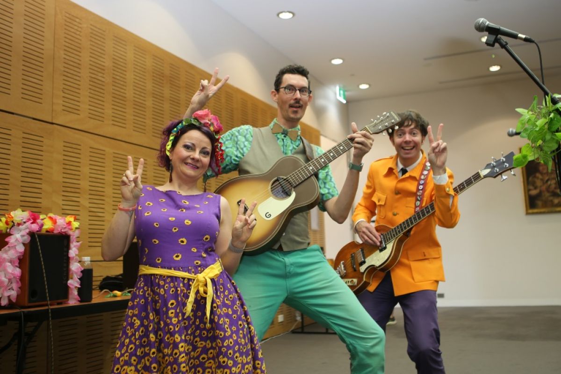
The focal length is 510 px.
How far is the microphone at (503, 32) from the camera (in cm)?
242.6
